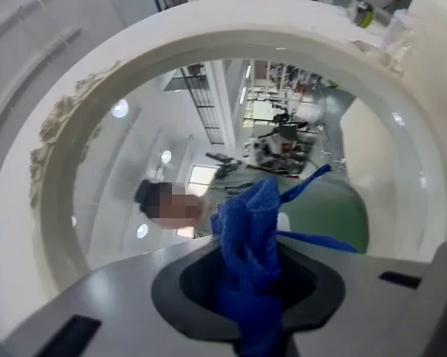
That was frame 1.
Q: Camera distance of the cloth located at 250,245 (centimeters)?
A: 9.1 cm
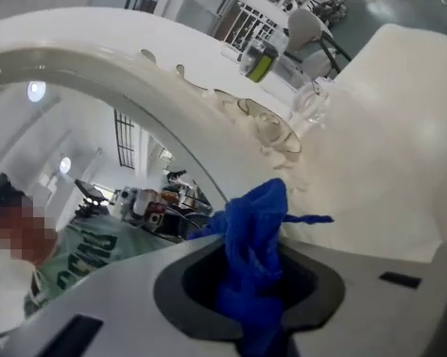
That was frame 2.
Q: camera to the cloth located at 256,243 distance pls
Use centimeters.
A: 8.6 cm
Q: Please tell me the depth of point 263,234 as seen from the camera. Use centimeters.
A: 8.7 cm
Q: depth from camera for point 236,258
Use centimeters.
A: 8.0 cm
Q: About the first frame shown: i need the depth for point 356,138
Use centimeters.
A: 42.6 cm
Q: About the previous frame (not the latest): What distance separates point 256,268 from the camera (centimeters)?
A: 8.0 cm
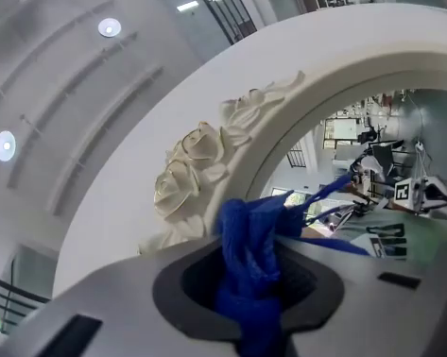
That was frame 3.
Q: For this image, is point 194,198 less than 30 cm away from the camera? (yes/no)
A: yes
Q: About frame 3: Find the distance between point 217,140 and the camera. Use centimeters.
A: 12.5 cm
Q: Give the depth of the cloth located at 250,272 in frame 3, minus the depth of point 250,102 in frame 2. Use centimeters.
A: -14.5 cm
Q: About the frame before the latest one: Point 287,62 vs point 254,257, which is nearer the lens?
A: point 254,257
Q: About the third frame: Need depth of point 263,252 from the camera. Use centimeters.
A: 8.7 cm
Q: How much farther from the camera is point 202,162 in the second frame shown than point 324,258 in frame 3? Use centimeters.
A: 8.5 cm
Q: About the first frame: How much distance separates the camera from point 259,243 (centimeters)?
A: 9.0 cm
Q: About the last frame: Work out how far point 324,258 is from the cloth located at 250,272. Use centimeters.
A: 4.5 cm
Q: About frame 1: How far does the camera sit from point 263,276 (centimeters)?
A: 7.8 cm
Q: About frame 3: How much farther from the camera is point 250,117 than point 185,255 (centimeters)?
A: 4.8 cm
